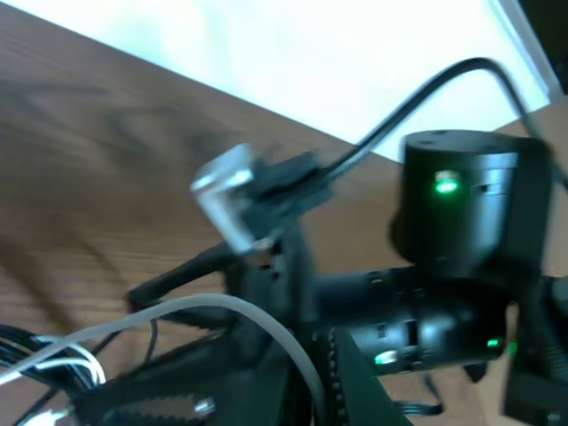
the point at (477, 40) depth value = 58.9 cm
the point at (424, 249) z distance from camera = 17.6 cm
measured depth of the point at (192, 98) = 55.0 cm
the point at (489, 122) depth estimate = 86.0 cm
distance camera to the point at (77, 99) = 42.9 cm
